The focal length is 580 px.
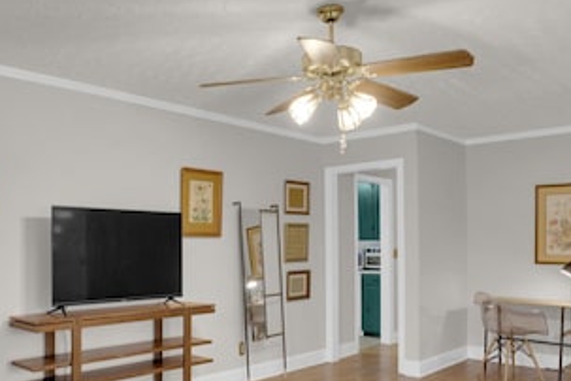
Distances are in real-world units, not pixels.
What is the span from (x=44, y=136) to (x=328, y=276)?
3.40m

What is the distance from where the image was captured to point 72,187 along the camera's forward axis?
152 inches

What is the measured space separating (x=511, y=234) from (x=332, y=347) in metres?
2.17

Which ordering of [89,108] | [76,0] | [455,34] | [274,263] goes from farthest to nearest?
1. [274,263]
2. [89,108]
3. [455,34]
4. [76,0]

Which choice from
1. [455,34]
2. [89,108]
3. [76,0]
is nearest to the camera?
[76,0]

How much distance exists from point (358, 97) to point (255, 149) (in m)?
2.44

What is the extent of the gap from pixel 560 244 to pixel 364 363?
2219 mm

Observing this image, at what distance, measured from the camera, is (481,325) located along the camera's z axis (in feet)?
21.2

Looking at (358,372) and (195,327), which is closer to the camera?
(195,327)

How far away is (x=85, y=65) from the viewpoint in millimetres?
3595

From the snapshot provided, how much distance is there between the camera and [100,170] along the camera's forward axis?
13.3 feet

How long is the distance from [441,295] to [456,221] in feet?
2.80

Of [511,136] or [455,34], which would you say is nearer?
[455,34]

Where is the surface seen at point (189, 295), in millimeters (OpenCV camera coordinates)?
(-802, 869, 4641)

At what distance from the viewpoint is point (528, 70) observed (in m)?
4.17

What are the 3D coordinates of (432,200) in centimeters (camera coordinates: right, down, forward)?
(140, 13, 598)

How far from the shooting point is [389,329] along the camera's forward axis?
7.30 meters

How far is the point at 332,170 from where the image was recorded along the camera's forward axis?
244 inches

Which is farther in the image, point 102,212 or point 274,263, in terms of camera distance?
point 274,263

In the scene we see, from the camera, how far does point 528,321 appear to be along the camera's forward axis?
5397 millimetres

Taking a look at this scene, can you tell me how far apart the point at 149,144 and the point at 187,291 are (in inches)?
48.5

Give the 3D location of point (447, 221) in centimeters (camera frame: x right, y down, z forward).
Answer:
(163, 35, 627)

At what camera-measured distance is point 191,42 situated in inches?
130
